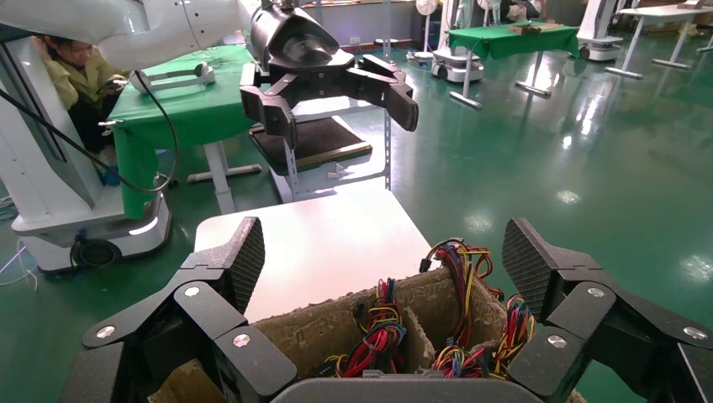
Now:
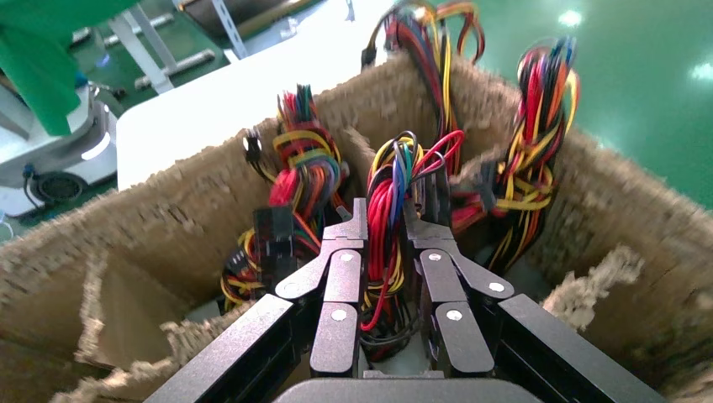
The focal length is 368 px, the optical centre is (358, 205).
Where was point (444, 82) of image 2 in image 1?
[467, 292]
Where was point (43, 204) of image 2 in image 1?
[76, 265]
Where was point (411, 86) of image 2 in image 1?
[447, 287]
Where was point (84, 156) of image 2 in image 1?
[131, 232]
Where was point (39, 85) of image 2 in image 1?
[135, 177]
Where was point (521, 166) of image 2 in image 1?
[504, 356]
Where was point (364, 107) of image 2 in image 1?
[418, 294]
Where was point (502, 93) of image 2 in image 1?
[499, 309]
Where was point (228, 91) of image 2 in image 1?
[290, 224]
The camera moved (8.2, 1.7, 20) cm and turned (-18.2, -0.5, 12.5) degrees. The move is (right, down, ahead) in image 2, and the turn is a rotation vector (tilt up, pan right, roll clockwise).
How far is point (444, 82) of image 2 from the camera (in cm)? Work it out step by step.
Match in image 1: (467, 292)
Lens distortion: small
Corrected for the turn = (467, 292) rotated by (18.2, 0.5, -12.5) degrees = (472, 149)
Parallax in y = 149 - 82 = 67 px
Pixels from centre = 149 - 205 = -56 px
Depth = (focal length · move down - pixels from centre · move ahead) / parallax = (368 · 1.7 - (-56) · 20) / 67 = (625.6 - (-1120)) / 67 = 1745.6 / 67 = 26.1 cm
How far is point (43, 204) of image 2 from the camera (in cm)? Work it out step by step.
Match in image 1: (76, 265)
Lens distortion: small
Corrected for the turn = (76, 265) rotated by (18.2, 0.5, -12.5) degrees = (95, 206)
Parallax in x = 95 - 43 = 52 px
Pixels from centre = 95 - 358 = -263 px
Depth = (focal length · move right - pixels from centre · move ahead) / parallax = (368 · 8.2 - (-263) · 20) / 52 = (3017.6 - (-5260)) / 52 = 8277.6 / 52 = 159.2 cm
